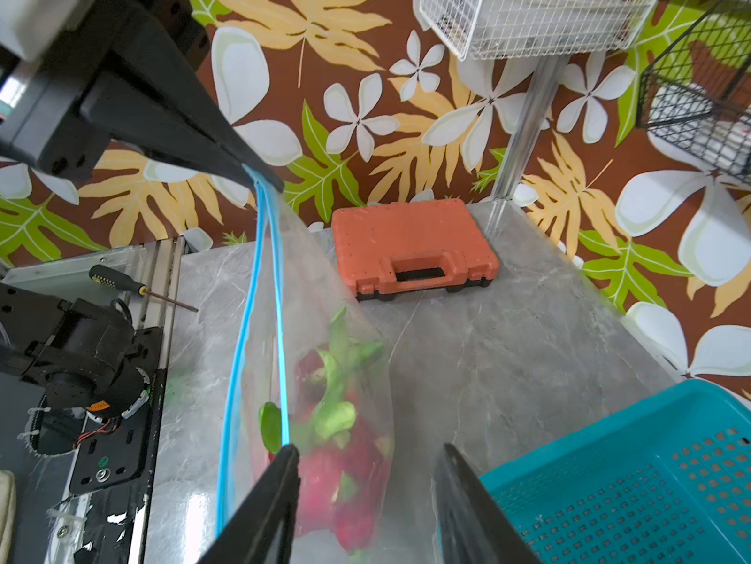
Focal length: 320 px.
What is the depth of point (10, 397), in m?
0.416
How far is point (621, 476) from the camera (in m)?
0.375
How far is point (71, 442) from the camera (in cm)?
38.4
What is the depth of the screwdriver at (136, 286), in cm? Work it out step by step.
True size ~ 18.7 cm
Opposite edges: (89, 270), (197, 308)
Size in pixels = sqrt((197 - 89)**2 + (308 - 270)**2) = 114 px
Distance from the camera = focal length * true size / size in pixels = 320 * 18.7 / 114 = 52.5 cm
